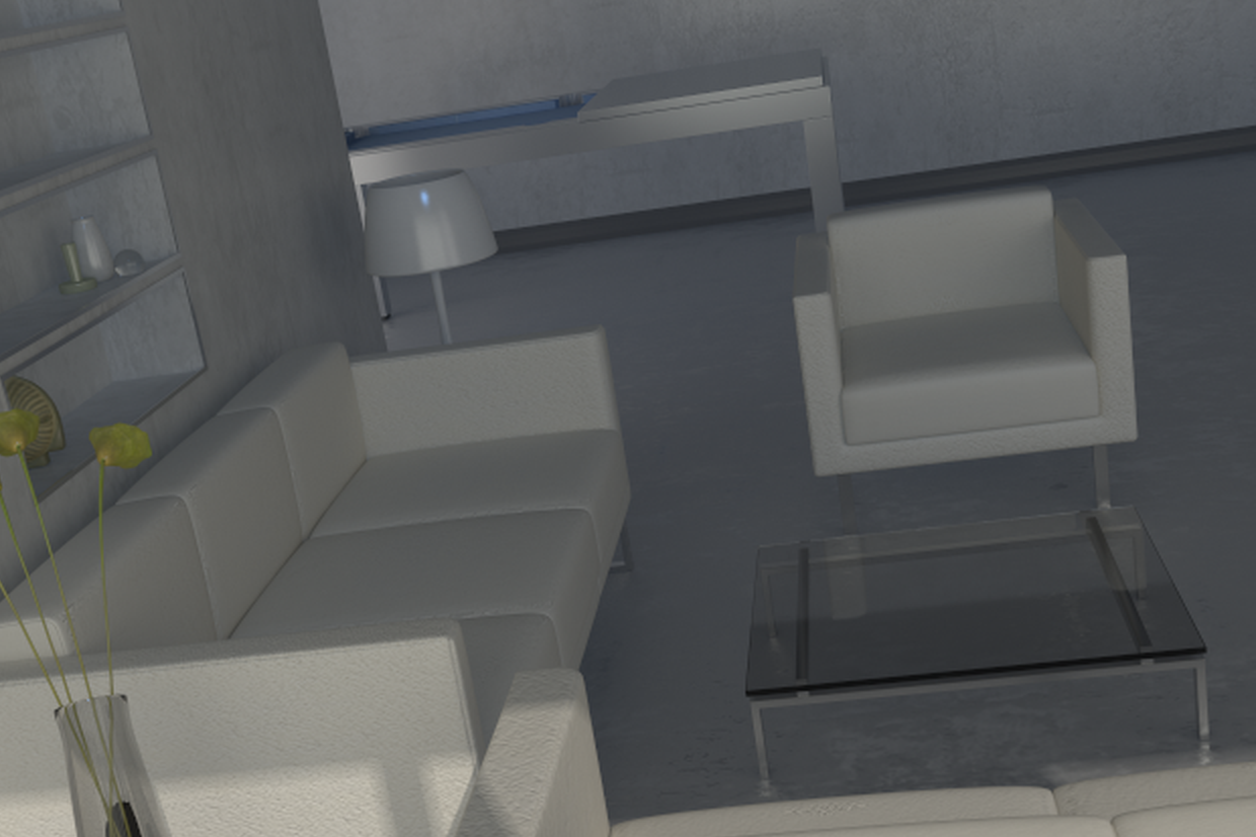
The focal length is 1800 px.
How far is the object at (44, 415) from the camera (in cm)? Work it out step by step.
Opposite edges: (19, 375), (46, 466)
Actual size ≈ 17.5 cm
Size in pixels = sqrt((46 - 19)^2 + (466 - 375)^2) = 95 px
Depth = focal length * actual size / size in pixels = 1800 * 17.5 / 95 = 331.6 cm
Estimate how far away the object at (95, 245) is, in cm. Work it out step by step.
Opposite edges: (85, 216), (99, 282)
Actual size ≈ 13.7 cm
Size in pixels = sqrt((99 - 85)^2 + (282 - 216)^2) = 67 px
Depth = focal length * actual size / size in pixels = 1800 * 13.7 / 67 = 368.1 cm
